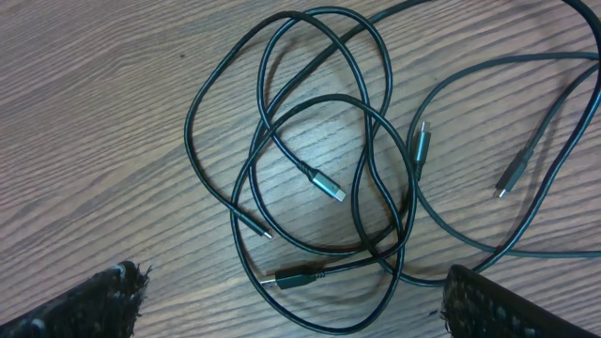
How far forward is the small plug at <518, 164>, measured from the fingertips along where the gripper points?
About 0.127 m, forward only.
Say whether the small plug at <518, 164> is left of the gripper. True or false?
False
